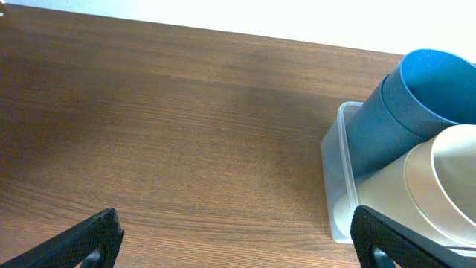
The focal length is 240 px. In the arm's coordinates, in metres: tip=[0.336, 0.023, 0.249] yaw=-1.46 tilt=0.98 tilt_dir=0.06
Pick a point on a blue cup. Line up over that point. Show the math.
Blue cup: at (428, 89)
Spot straight below the gripper: (224, 256)
Gap right in the image: about 0.217 m
Gap up in the image: about 0.156 m
Image right, in the arm's axes = (cos(yaw), sin(yaw)) = (cos(-1.46), sin(-1.46)) = (0.111, -0.994)
Image up, in the arm's axes = (-sin(yaw), cos(yaw)) = (0.994, 0.111)
Move = gap right * image right + gap up * image up = 0.217 * (0.111, -0.994) + 0.156 * (0.994, 0.111) = (0.179, -0.198) m
New position = tip + move = (0.336, 0.023) + (0.179, -0.198) = (0.515, -0.175) m
Distance to move = sqrt(0.179^2 + (-0.198)^2) = 0.267 m
Lined up already (within 0.02 m)? 0.267 >= 0.02, so no
